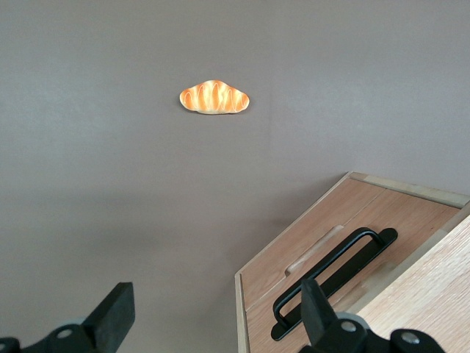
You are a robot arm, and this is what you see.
Would the small orange bread roll @ <214, 97> make it through a 90 millimeters-wide passage? Write 1 for yes and 0 for no.
Answer:
1
How long is the small orange bread roll @ <214, 97>, as best you can tell, in millimetres?
Answer:
132
distance camera the small orange bread roll @ <214, 97>
Answer in millimetres.
Answer:
538
